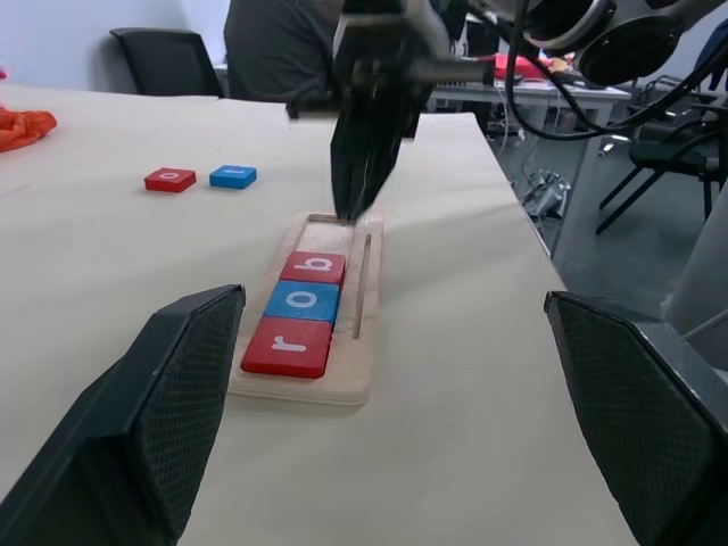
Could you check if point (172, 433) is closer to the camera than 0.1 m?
Yes
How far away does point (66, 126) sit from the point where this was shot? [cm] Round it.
52 cm
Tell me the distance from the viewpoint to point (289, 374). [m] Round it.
0.17 m
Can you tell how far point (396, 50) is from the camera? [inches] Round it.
9 in
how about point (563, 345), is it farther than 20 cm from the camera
No
